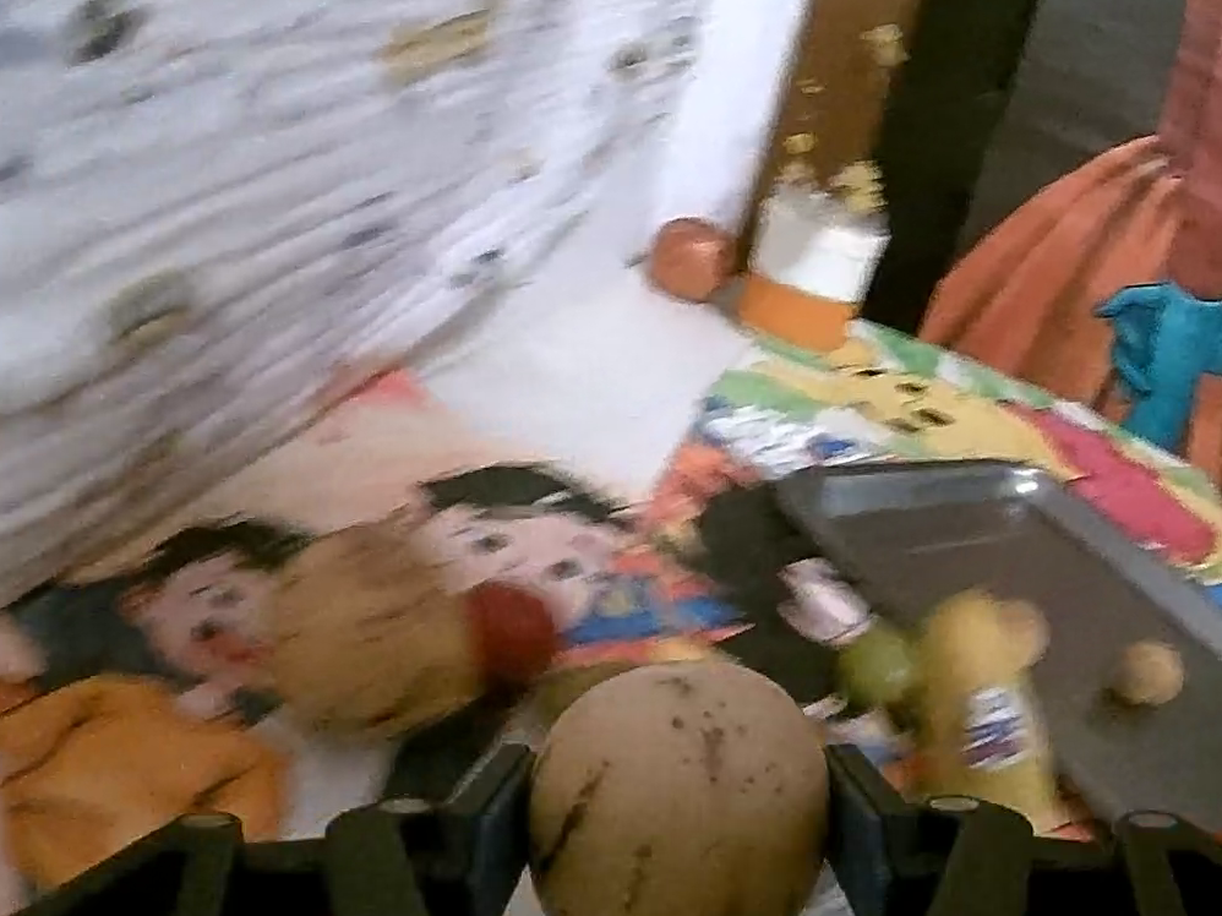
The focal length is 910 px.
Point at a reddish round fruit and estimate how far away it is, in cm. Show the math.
Position in the image: (516, 633)
Edges: (503, 583), (529, 685)
Apparent size = √((529 − 503)² + (685 − 583)²) = 105 px
Real size ≈ 2.9 cm
Distance = focal length × real size / apparent size = 910 × 2.9 / 105 = 25.1 cm
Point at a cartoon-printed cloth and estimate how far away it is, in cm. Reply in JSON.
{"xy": [141, 64], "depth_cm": 15.2}
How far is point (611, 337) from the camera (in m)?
0.534
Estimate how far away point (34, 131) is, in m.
0.134
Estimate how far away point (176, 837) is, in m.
0.088
